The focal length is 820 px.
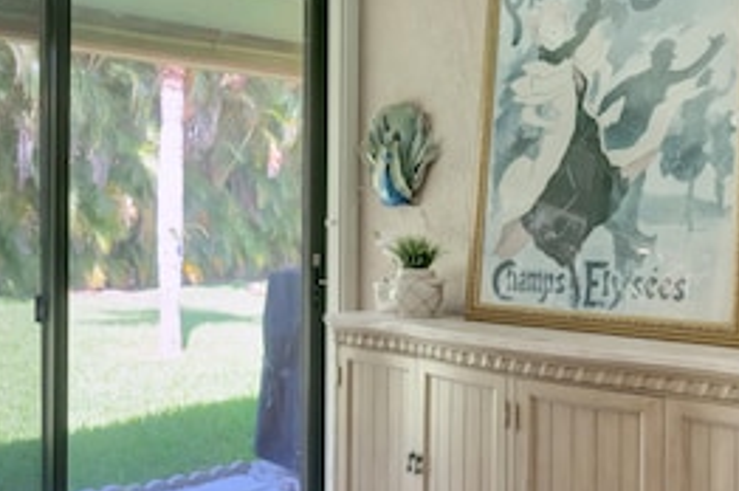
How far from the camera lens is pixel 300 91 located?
377cm

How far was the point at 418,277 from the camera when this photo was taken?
10.2ft

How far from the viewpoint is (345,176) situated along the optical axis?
3.72 meters

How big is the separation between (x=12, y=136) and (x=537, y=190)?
1881mm

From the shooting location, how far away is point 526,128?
3035 millimetres

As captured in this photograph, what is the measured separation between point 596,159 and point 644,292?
1.49 ft

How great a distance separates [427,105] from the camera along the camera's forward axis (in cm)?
348

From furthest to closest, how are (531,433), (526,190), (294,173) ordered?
1. (294,173)
2. (526,190)
3. (531,433)

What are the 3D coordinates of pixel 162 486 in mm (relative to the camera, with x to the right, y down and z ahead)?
(-879, 1009, 3341)

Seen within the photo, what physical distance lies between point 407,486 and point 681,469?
94 cm

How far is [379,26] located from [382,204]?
79 cm

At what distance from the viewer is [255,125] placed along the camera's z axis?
3.59 meters

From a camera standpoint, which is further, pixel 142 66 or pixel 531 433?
pixel 142 66

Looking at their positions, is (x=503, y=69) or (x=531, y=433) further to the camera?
(x=503, y=69)

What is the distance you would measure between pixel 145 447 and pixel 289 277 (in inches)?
39.0

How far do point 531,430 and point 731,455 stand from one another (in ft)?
1.72

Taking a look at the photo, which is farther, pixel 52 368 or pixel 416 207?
pixel 416 207

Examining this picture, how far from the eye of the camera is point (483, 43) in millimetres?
3246

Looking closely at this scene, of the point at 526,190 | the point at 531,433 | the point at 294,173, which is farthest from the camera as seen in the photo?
the point at 294,173

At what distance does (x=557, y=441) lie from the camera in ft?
8.24

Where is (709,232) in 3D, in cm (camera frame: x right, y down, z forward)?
(95, -4, 257)

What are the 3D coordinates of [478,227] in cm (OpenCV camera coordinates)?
(38, -7, 315)

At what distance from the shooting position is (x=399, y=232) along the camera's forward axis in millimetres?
3608
